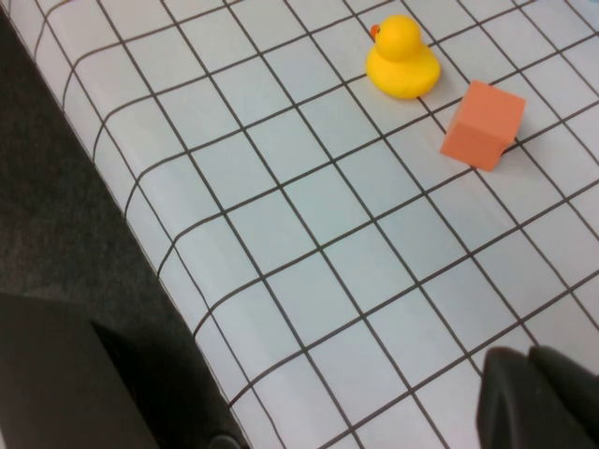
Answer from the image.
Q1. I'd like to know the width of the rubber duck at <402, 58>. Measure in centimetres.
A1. 4.2 cm

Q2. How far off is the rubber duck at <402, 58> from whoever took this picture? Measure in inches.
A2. 14.8 in

